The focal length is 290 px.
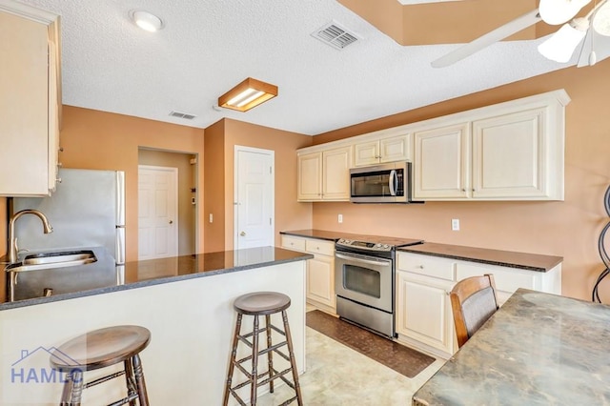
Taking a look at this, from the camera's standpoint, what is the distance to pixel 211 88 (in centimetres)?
265

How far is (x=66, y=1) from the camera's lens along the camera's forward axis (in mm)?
1508

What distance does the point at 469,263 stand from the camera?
226cm

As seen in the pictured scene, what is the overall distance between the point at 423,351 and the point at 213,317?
1917 millimetres

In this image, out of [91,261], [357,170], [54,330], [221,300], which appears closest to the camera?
[54,330]

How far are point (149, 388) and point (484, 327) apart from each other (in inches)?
65.5

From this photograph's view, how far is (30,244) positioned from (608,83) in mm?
4773

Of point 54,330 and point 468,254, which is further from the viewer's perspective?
point 468,254

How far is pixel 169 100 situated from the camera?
296cm

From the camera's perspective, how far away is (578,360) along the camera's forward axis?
2.79ft

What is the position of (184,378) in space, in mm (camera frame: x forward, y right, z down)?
(1646, -695, 1014)

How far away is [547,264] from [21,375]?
10.0 ft

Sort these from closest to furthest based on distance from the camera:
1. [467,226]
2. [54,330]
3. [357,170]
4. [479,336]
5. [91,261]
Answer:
[479,336]
[54,330]
[91,261]
[467,226]
[357,170]

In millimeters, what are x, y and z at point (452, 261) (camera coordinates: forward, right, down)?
(2357, 1216, 484)

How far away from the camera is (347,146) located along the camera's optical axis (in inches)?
142

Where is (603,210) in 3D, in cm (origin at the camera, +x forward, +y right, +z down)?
(210, 220, 5)

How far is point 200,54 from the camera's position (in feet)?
6.72

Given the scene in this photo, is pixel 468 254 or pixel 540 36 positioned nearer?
pixel 540 36

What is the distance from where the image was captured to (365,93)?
2789 mm

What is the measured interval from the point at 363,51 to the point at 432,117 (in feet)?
4.71

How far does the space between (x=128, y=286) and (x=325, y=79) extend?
2093 mm

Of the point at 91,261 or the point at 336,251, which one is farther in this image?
the point at 336,251

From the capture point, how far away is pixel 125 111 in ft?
10.8
